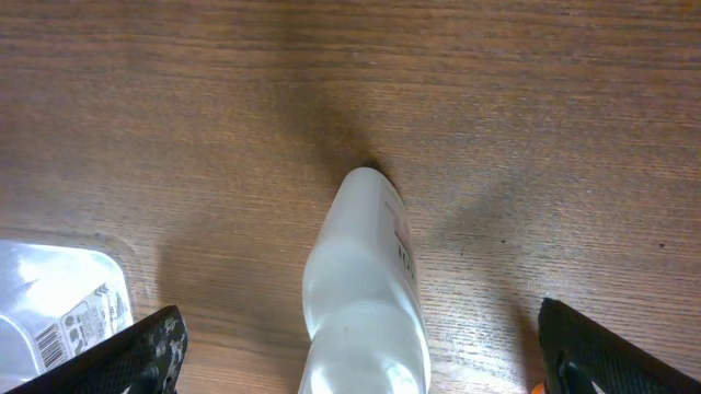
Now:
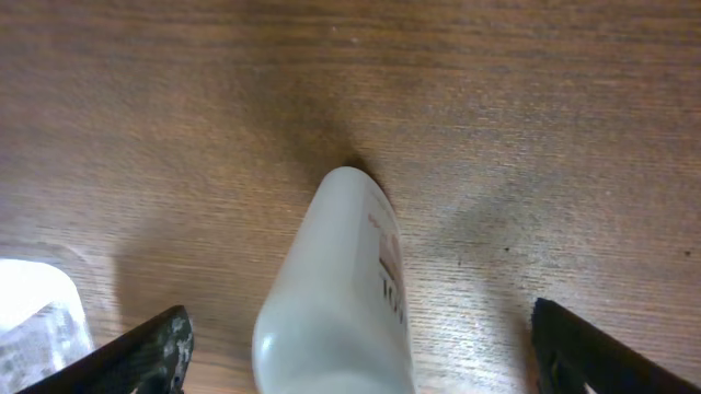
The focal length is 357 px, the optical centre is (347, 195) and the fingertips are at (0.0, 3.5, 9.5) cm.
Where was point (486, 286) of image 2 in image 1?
[486, 275]
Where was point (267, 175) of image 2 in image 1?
[296, 175]
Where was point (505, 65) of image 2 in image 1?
[497, 83]
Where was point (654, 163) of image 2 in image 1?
[626, 166]
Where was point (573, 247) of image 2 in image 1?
[561, 240]
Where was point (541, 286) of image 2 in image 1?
[534, 275]
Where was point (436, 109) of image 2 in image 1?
[440, 120]
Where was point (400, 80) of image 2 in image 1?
[410, 95]
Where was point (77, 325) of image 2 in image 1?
[124, 308]
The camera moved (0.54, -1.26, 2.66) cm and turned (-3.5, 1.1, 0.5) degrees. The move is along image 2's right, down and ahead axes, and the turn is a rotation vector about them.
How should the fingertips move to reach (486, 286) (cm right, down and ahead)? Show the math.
Same point in image 1: (486, 275)
Lens distortion: small
Without the rotation = (486, 275) rotated by (3.5, -1.1, -0.5) degrees = (477, 251)
Disparity in y = 251 - 286 = -35 px
Pixels from centre = 251 - 195 = 56 px
Depth = (focal length · move down - pixels from centre · move ahead) / disparity = (357 · (-1.26) - 56 · 2.66) / (-35) = (-449.82 - 148.96) / (-35) = -598.78 / (-35) = 17.1 cm
Right of the camera = (x - centre x) · depth / focal length = (486 - 347) · 17.1 / 357 = 6.7 cm
Down from the camera = (y - centre y) · depth / focal length = (286 - 195) · 17.1 / 357 = 4.4 cm
Offset = (right, down, depth) - fingertips = (6.7, 4.4, 17.1) - (0.0, 3.5, 9.5) = (6.7, 0.9, 7.6) cm
Between the fingers? no
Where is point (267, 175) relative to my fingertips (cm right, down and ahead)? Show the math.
Same point in image 1: (296, 175)
Lens distortion: small
Without the rotation = (296, 175) rotated by (3.5, -1.1, -0.5) degrees = (288, 153)
Disparity in y = 153 - 175 = -22 px
Pixels from centre = 153 - 195 = -42 px
Depth = (focal length · move down - pixels from centre · move ahead) / disparity = (357 · (-1.26) - (-42) · 2.66) / (-22) = (-449.82 - (-111.72)) / (-22) = -338.1 / (-22) = 15.4 cm
Right of the camera = (x - centre x) · depth / focal length = (267 - 347) · 15.4 / 357 = -3.5 cm
Down from the camera = (y - centre y) · depth / focal length = (175 - 195) · 15.4 / 357 = -0.9 cm
Offset = (right, down, depth) - fingertips = (-3.5, -0.9, 15.4) - (0.0, 3.5, 9.5) = (-3.5, -4.4, 5.9) cm
Between the fingers? no
